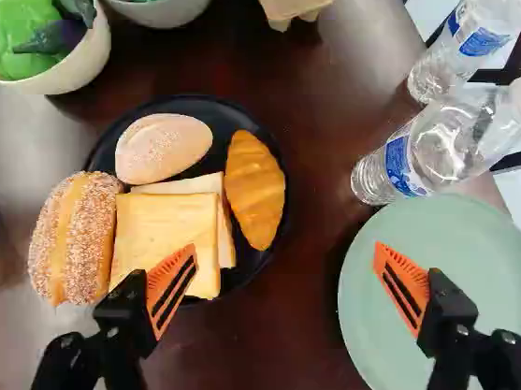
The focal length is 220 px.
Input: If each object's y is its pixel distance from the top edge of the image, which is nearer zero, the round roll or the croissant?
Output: the croissant
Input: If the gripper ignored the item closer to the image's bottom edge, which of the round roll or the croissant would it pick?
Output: the croissant
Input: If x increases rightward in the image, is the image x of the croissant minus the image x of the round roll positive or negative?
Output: positive
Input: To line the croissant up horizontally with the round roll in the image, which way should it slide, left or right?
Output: left
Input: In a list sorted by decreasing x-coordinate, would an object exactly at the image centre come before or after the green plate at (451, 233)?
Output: after
